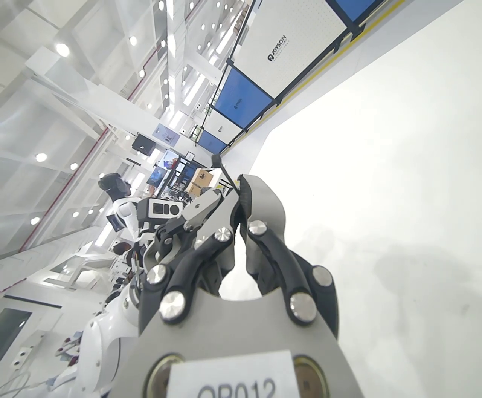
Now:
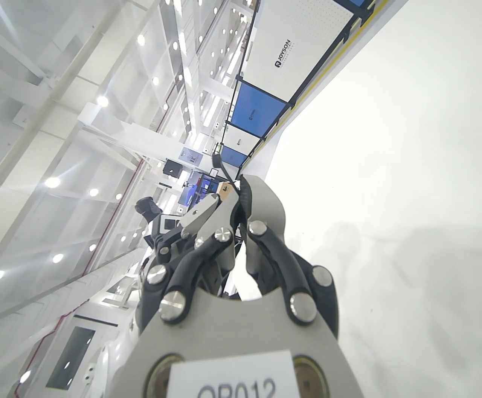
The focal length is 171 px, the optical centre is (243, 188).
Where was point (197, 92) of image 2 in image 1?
[180, 64]
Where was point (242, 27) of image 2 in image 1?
[238, 5]
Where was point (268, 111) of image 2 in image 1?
[254, 103]
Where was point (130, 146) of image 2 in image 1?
[95, 111]
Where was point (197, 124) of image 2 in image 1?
[176, 100]
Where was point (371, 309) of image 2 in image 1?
hidden
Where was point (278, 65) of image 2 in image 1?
[271, 58]
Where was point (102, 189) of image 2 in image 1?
[52, 155]
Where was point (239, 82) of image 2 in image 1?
[229, 66]
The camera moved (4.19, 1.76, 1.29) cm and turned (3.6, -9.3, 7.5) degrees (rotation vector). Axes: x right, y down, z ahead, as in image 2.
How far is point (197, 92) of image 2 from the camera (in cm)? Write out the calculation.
Same point in image 1: (180, 64)
Lens distortion: small
With the camera's turn undone = (180, 64) rotated by (-3.6, 9.3, -7.5) degrees = (198, 92)
Shift in x = 198 - 197 = 1 px, too small to triangulate
Depth ≈ 552.2 cm
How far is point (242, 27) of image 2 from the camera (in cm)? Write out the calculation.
Same point in image 1: (238, 5)
Lens distortion: small
With the camera's turn undone = (238, 5) rotated by (-3.6, 9.3, -7.5) degrees = (243, 27)
Shift in x = 243 - 242 = 1 px, too small to triangulate
Depth ≈ 560.8 cm
